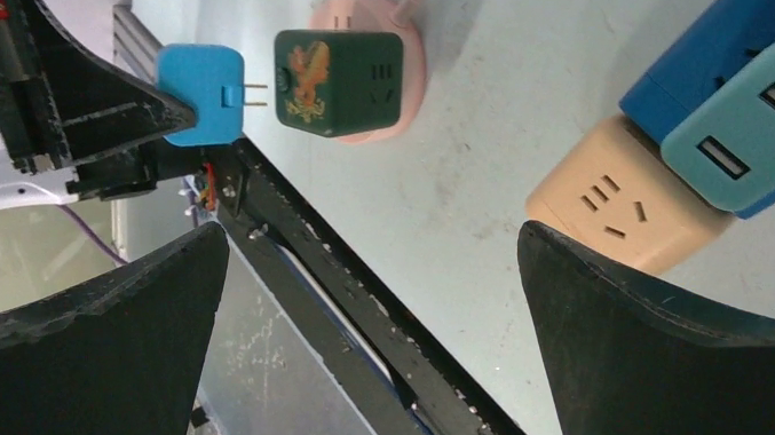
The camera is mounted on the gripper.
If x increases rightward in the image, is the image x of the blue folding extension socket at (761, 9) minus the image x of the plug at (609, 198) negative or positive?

Positive.

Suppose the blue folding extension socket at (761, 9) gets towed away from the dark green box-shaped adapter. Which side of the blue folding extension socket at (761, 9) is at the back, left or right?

Left.

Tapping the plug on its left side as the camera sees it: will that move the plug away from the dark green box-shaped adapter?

Yes.

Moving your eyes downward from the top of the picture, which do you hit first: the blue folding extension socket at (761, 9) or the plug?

The blue folding extension socket.

